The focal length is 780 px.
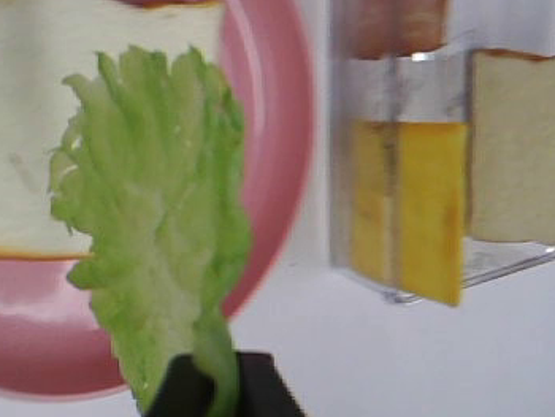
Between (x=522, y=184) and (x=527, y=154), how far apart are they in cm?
1.7

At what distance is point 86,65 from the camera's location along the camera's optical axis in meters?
0.291

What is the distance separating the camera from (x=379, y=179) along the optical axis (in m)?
0.373

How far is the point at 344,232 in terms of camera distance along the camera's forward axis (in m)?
0.413

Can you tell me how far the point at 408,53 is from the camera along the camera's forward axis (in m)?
0.355

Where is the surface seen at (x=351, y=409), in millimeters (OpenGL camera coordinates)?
(41, -113, -446)

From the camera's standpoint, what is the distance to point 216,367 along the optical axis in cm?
11.0

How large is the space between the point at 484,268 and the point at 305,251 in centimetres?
10.0

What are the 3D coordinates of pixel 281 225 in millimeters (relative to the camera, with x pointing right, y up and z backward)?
(2, -8, -360)

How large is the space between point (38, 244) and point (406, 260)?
6.65 inches

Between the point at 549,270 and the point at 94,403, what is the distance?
13.01 inches

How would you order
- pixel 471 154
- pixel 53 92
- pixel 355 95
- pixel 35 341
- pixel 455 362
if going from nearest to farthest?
1. pixel 53 92
2. pixel 35 341
3. pixel 355 95
4. pixel 471 154
5. pixel 455 362

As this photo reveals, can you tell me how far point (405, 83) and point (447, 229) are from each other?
110mm

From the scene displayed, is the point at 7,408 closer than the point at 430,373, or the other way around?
the point at 7,408

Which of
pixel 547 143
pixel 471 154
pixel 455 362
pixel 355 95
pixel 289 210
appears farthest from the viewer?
pixel 455 362

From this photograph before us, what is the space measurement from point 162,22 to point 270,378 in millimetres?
227

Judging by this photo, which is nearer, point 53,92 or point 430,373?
point 53,92

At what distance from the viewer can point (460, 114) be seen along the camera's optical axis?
1.499ft

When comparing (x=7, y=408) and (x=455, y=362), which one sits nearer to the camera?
(x=7, y=408)

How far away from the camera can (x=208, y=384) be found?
0.105 meters

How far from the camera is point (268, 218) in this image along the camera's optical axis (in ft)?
1.192

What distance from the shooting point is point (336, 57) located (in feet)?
1.299

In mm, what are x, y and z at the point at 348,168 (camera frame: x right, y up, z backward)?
(36, 20, -407)
